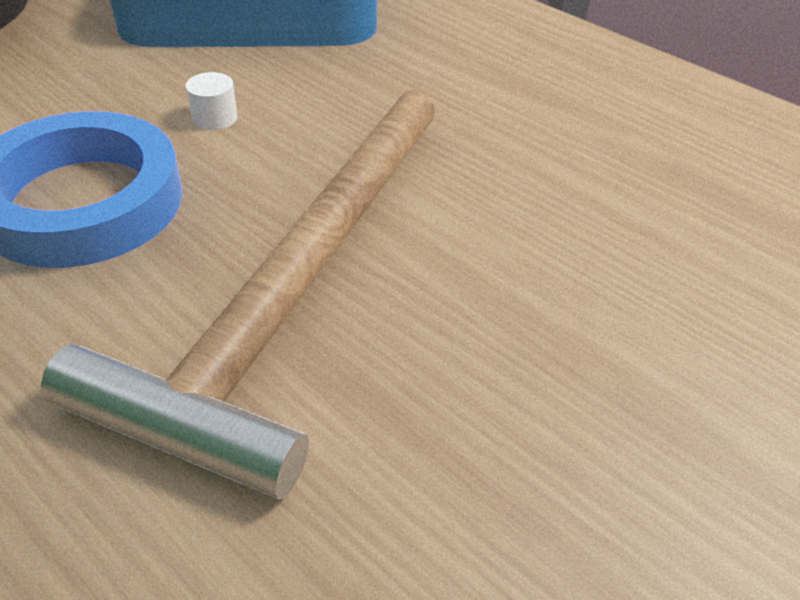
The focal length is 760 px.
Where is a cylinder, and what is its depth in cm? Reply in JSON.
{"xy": [212, 101], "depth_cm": 46.5}
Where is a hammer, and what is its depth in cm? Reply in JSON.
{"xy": [239, 337], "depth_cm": 32.7}
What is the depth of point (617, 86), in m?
0.54
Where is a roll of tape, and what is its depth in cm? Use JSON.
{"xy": [95, 222], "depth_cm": 37.6}
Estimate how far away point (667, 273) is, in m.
0.40
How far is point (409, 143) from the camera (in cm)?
45.0
